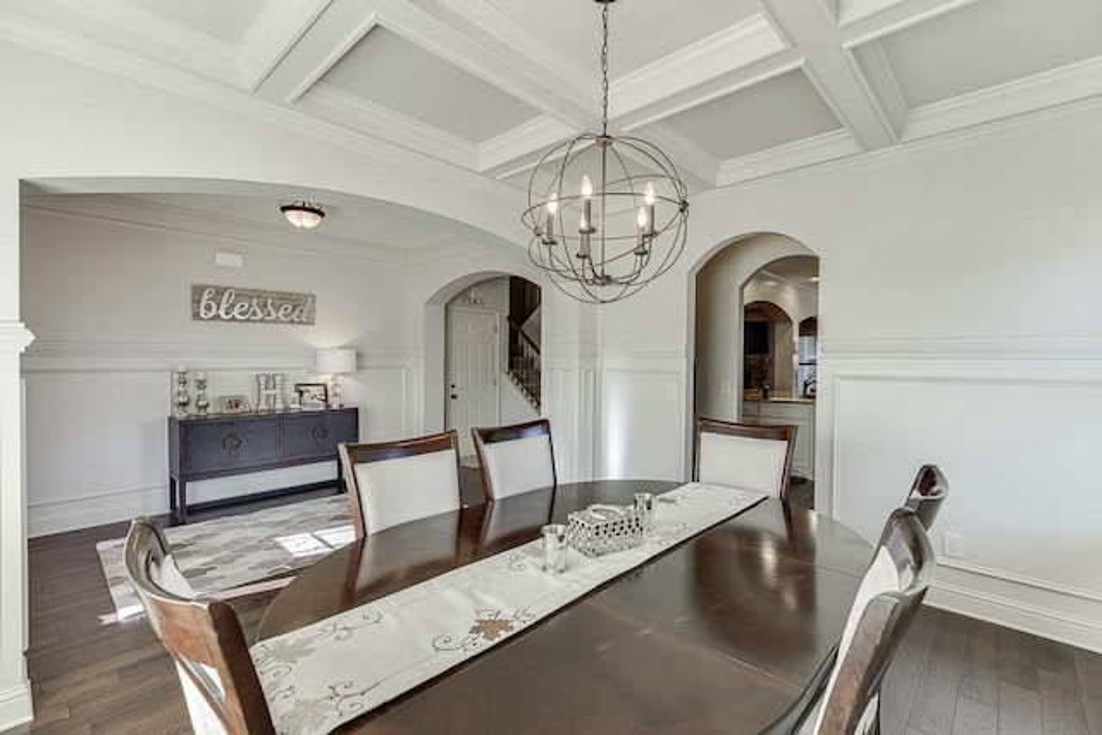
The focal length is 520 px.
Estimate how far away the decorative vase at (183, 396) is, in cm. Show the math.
Edges: (182, 370), (182, 416)
True size ≈ 39.5 cm
Apparent size = 416 - 370 = 46 px
Distance = focal length · true size / apparent size = 520 · 39.5 / 46 = 446.5 cm
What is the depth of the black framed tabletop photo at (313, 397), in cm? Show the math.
Edges: (294, 394), (328, 394)
True size ≈ 33.9 cm
Apparent size = 328 - 294 = 34 px
Distance = focal length · true size / apparent size = 520 · 33.9 / 34 = 518.5 cm
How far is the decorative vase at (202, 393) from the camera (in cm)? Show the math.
Edges: (201, 372), (201, 415)
True size ≈ 37.0 cm
Apparent size = 415 - 372 = 43 px
Distance = focal length · true size / apparent size = 520 · 37.0 / 43 = 447.4 cm
